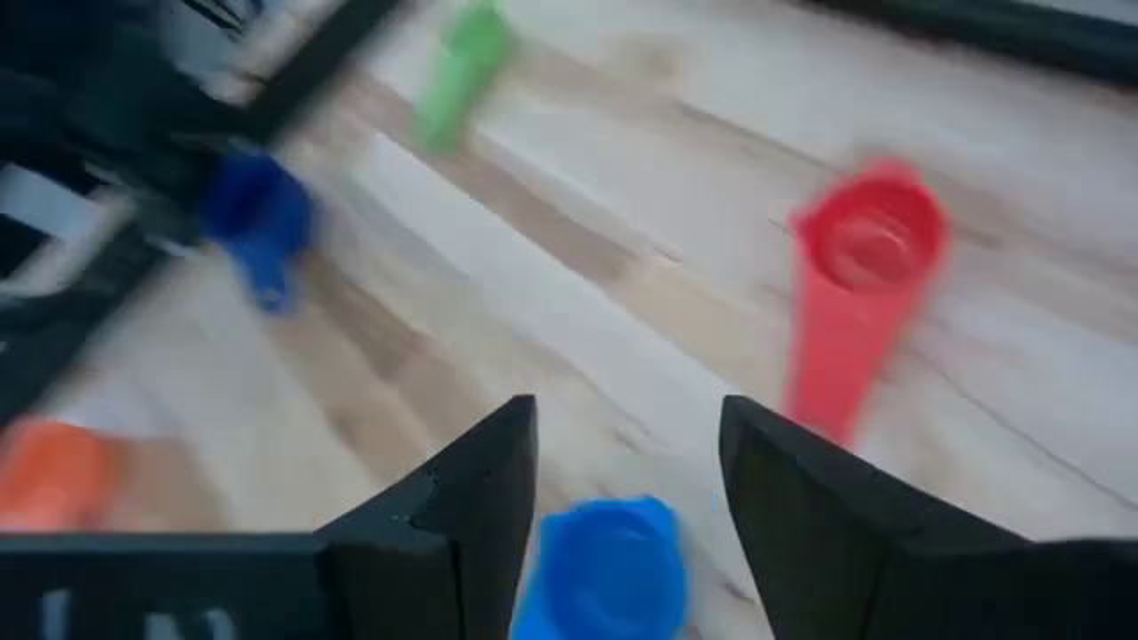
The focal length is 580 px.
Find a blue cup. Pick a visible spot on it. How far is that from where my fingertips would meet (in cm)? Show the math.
Where the fingertips would meet: pixel (632, 425), depth ≈ 10.9 cm
Blue cup: pixel (605, 569), depth ≈ 27.1 cm
Forward = object depth - fingertip depth = 27.1 - 10.9 = 16.2 cm
Right of the fingertips ≈ 0.3 cm
Down from the fingertips ≈ 9.6 cm
Total distance = sqrt(forward^2 + right^2 + down^2) = sqrt(16.2^2 + 0.3^2 + 9.6^2) = 18.8 cm
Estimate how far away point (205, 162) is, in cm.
50.9
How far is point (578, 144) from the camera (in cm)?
39.1
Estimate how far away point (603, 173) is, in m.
0.373
